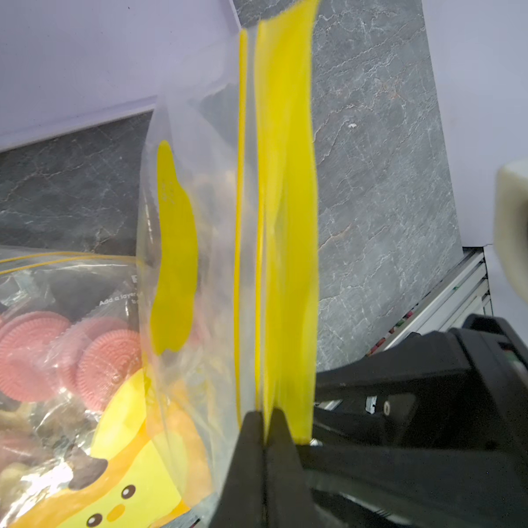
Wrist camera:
sideways alignment to the cookies @ (27, 352): left by 5 in
jaw tips to the cookies @ (27, 352) forward along the gripper's axis: 2 in
